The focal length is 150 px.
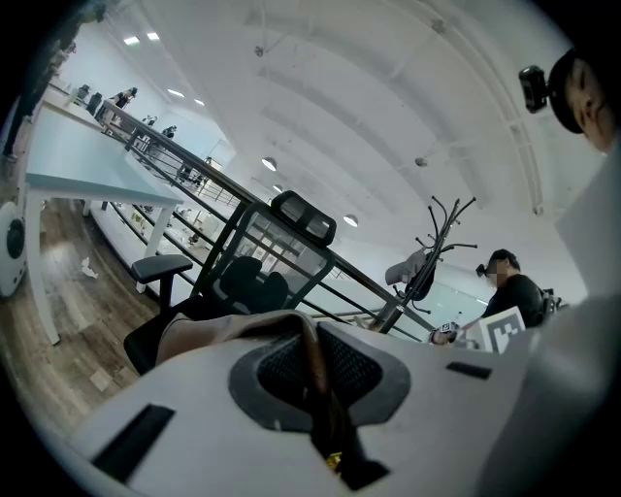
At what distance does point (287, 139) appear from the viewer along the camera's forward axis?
12.638ft

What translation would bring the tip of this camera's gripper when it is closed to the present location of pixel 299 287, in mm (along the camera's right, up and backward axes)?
(-68, -139, -586)

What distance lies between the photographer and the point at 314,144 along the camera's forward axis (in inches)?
142.79

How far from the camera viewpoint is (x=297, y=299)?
26.94 inches

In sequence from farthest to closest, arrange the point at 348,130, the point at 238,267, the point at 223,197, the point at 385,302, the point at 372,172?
the point at 223,197, the point at 372,172, the point at 348,130, the point at 385,302, the point at 238,267

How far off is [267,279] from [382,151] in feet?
11.848

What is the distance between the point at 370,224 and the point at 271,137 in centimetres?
439.4

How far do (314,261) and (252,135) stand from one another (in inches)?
208.91

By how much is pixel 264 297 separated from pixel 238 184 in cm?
68.6

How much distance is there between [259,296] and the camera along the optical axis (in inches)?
25.58

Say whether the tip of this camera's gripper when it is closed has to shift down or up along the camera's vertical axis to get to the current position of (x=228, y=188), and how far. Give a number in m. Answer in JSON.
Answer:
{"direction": "up", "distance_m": 0.425}

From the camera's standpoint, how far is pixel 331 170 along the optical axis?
420.9 centimetres

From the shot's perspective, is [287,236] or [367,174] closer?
[287,236]

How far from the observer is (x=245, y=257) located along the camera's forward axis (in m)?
0.654

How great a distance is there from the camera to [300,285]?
69.8 centimetres

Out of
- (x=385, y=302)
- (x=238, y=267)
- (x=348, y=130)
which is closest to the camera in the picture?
(x=238, y=267)

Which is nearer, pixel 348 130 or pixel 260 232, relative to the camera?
pixel 260 232

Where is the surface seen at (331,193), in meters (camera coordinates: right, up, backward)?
(0.723, 2.012, -5.166)

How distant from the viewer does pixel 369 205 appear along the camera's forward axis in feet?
14.812

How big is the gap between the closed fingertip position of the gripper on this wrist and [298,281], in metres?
0.603

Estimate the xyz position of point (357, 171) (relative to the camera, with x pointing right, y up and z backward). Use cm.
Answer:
(127.8, 214.9, -371.1)

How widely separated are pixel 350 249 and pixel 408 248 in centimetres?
195.8

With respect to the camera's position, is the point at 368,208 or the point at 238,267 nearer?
the point at 238,267

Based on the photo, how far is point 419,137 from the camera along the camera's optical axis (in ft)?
6.436

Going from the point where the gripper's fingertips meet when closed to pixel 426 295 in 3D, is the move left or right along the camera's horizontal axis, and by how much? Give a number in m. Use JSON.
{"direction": "right", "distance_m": 0.612}

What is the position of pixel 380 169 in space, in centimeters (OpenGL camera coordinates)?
(173.6, 198.6, -322.3)

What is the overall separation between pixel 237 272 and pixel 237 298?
0.126 metres
